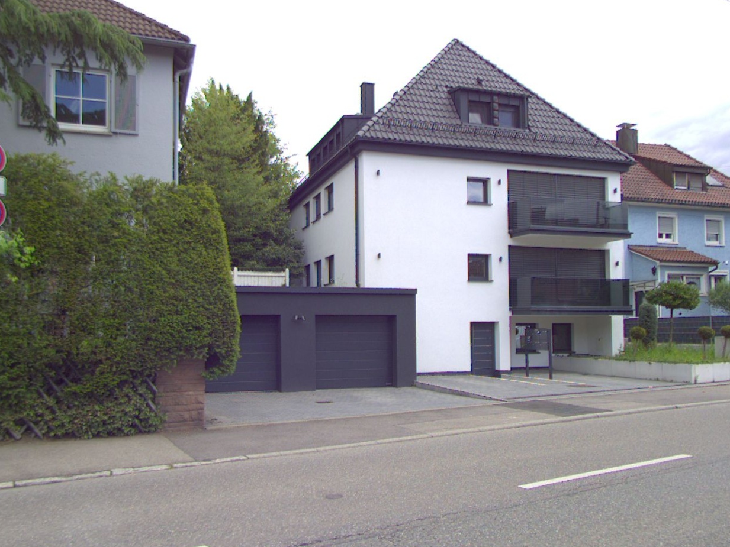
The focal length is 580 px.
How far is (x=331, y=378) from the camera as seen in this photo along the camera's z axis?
16.3 metres

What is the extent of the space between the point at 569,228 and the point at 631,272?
10.5 meters

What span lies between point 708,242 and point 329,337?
2411 cm

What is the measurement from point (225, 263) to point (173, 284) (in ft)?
3.85

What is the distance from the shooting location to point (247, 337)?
1549 cm

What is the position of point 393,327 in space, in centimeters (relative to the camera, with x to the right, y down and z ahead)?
(77, 148, 1663)

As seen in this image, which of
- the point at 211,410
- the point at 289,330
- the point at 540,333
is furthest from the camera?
the point at 540,333

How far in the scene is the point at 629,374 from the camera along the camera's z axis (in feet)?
61.7

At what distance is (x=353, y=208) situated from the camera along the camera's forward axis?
19.8 m

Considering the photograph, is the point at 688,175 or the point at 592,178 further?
the point at 688,175

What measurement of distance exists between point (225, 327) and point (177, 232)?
5.02ft

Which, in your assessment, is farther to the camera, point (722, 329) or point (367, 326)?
point (722, 329)

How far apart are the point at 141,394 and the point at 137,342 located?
2.43 ft

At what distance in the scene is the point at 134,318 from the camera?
25.1 feet

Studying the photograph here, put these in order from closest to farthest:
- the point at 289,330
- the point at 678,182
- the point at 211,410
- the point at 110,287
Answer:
the point at 110,287
the point at 211,410
the point at 289,330
the point at 678,182

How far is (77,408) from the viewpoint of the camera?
734 centimetres

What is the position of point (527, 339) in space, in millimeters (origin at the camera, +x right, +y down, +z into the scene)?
(5262, 2083, 19641)

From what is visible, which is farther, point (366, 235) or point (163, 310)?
point (366, 235)

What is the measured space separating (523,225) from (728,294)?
36.5 feet

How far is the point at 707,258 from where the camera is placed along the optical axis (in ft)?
96.5

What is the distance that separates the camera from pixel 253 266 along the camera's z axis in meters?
21.6

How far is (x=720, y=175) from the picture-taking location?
35037 millimetres

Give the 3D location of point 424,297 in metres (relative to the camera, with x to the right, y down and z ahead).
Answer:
(1.98, 0.80, 20.07)
